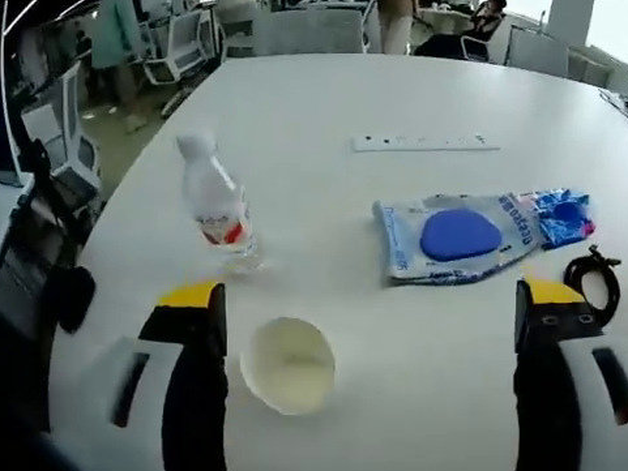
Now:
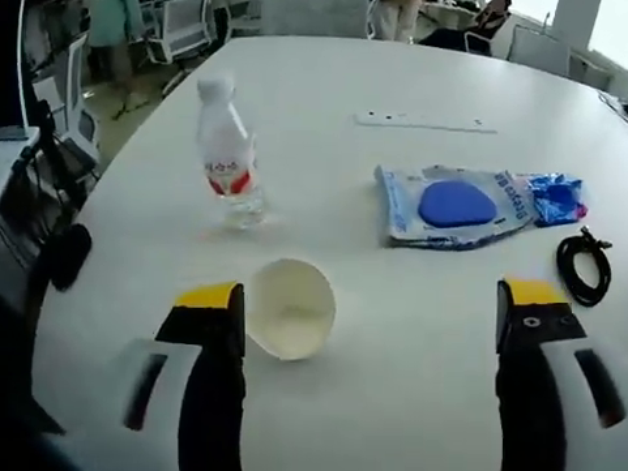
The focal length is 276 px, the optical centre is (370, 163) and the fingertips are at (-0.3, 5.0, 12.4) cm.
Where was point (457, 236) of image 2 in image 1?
[461, 270]
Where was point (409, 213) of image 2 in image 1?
[410, 248]
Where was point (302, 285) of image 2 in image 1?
[301, 343]
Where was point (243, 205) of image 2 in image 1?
[239, 252]
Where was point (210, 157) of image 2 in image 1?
[200, 211]
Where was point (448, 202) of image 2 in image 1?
[451, 233]
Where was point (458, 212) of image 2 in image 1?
[462, 242]
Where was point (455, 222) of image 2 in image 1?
[458, 254]
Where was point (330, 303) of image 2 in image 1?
[329, 360]
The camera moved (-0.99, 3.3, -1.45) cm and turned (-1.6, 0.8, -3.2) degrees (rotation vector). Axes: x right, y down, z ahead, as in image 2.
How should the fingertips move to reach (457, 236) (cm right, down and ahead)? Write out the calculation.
In image 1: (461, 270)
Lens distortion: too large to triangulate
Depth ~ 30.8 cm
Right of the camera ~ 10.3 cm
Down from the camera ~ 8.7 cm
Offset = (right, down, depth) - fingertips = (10.3, 8.7, 30.8) - (-0.3, 5.0, 12.4) = (10.6, 3.7, 18.4) cm
Between the fingers? no
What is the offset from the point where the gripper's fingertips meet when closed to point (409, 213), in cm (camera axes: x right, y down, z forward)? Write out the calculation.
In image 1: (410, 248)
Lens distortion: too large to triangulate
Depth ~ 32.7 cm
Right of the camera = (x - centre x) * depth / focal length = (409 - 370) * 32.7 / 276 = 4.6 cm
Down from the camera = (y - centre y) * depth / focal length = (213 - 163) * 32.7 / 276 = 5.9 cm
Offset = (right, down, depth) - fingertips = (4.6, 5.9, 32.7) - (-0.3, 5.0, 12.4) = (4.9, 0.9, 20.3) cm
Between the fingers? no
